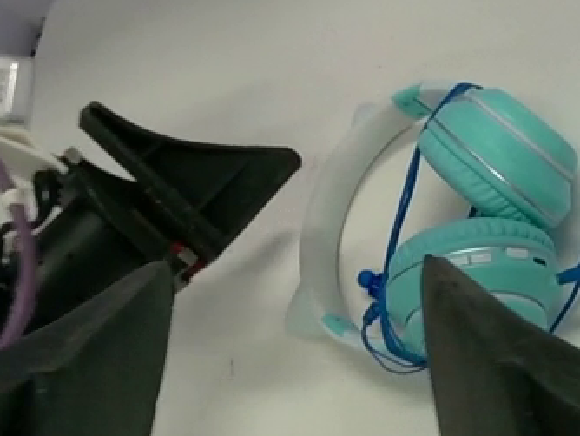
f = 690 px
depth of the spot at (x=542, y=306)	31.4 cm
line length the spot at (x=79, y=362) to the spot at (x=292, y=32)	51.2 cm
true distance the spot at (x=171, y=200) to the spot at (x=542, y=306)	18.4 cm
lens-to-spot at (x=441, y=271) distance	13.9 cm
depth excess of the spot at (x=171, y=200) over the spot at (x=79, y=362)	24.4 cm
